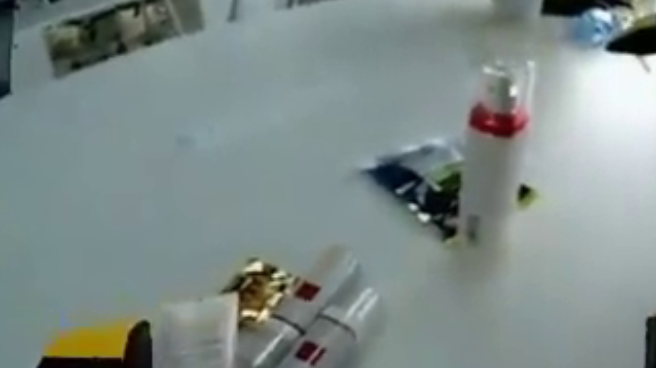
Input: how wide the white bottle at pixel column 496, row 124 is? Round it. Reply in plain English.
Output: Around 0.04 meters across.
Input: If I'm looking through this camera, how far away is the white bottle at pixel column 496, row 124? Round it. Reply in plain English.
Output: About 0.30 meters.
